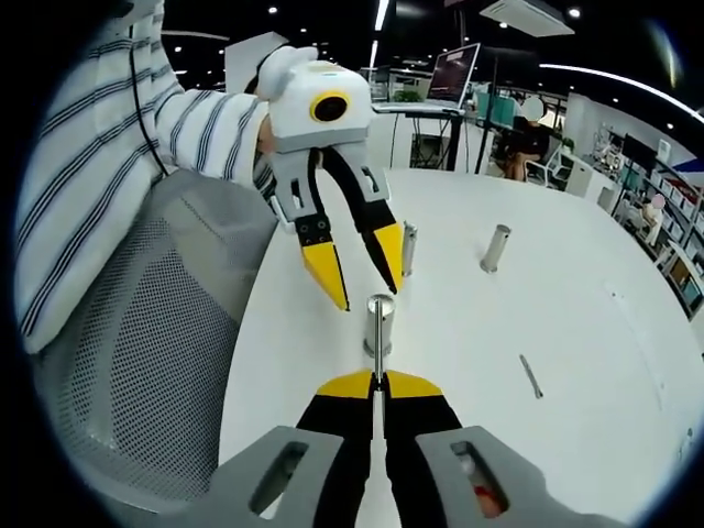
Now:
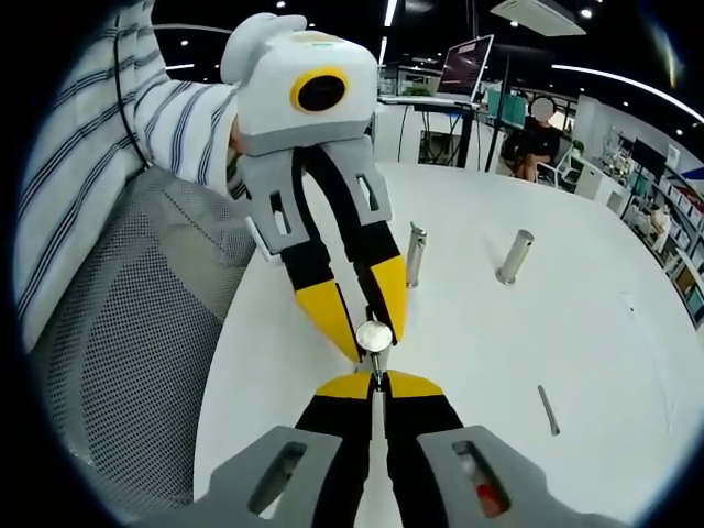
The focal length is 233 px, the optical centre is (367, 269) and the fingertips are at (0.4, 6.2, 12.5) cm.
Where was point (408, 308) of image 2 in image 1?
[403, 293]
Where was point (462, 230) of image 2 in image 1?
[449, 227]
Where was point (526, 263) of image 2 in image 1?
[506, 254]
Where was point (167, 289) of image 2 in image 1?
[188, 294]
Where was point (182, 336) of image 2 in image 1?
[202, 338]
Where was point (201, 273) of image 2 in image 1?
[217, 278]
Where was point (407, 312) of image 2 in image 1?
[401, 298]
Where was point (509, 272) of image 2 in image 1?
[491, 262]
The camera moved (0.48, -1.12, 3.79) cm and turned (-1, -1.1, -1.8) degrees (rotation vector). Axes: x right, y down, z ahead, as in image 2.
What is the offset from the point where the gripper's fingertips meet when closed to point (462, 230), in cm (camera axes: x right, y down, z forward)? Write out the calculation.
Match in image 1: (449, 227)
Lens distortion: small
With the camera's turn undone = (449, 227) rotated by (1, 1.1, 1.8) degrees = (456, 225)
Parallax in x = 456 − 462 = -6 px, too small to triangulate
Depth ≈ 31.6 cm
Right of the camera ≈ 13.8 cm
Down from the camera ≈ -5.7 cm
Offset = (right, down, depth) − fingertips = (13.8, -5.7, 31.6) − (0.4, 6.2, 12.5) = (13.4, -11.9, 19.1) cm
Is that point where the fingertips would close? no
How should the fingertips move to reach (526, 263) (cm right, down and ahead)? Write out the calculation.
Match in image 1: (506, 254)
Lens distortion: too large to triangulate
Depth ≈ 26.7 cm
Right of the camera ≈ 21.8 cm
Down from the camera ≈ -0.8 cm
Offset = (right, down, depth) − fingertips = (21.8, -0.8, 26.7) − (0.4, 6.2, 12.5) = (21.4, -7.0, 14.2) cm
Is that point where the fingertips would close? no
